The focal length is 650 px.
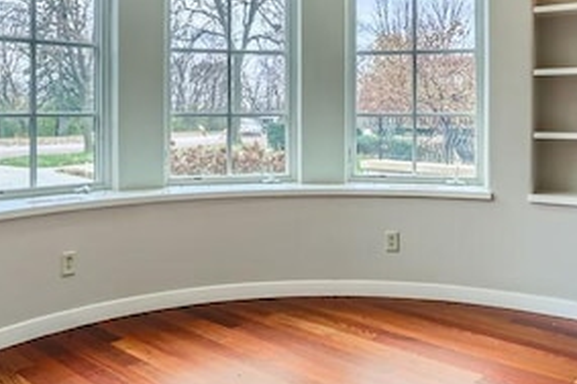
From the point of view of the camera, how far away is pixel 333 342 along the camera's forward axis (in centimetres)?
330

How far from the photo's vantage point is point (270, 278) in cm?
400

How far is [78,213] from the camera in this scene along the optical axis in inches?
133

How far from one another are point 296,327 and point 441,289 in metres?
0.97

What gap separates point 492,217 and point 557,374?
1.05 meters

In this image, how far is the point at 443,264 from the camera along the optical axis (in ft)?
12.9

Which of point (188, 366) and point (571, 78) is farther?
point (571, 78)

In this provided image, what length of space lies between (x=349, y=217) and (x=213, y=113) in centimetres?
105

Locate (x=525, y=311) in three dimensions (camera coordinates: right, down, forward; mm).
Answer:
(1298, 637, 3729)

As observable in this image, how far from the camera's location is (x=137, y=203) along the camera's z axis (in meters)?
3.58

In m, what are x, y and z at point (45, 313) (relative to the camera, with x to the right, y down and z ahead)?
(-1.21, 0.59, 3.34)

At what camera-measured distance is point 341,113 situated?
13.4 feet

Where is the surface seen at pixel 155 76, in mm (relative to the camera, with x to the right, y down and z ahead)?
(-775, -678, 3740)

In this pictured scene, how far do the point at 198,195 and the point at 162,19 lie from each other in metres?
1.05

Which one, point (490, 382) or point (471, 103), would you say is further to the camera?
point (471, 103)

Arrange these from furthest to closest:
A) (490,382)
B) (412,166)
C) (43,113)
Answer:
(412,166) > (43,113) > (490,382)

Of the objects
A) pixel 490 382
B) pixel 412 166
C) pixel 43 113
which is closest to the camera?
pixel 490 382

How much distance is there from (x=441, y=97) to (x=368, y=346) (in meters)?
1.62

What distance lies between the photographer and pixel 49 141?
3.49m

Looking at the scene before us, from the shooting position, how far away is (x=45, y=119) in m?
3.45

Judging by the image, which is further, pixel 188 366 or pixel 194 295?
pixel 194 295

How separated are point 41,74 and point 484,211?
2.56 metres

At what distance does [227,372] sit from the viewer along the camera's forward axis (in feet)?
9.62
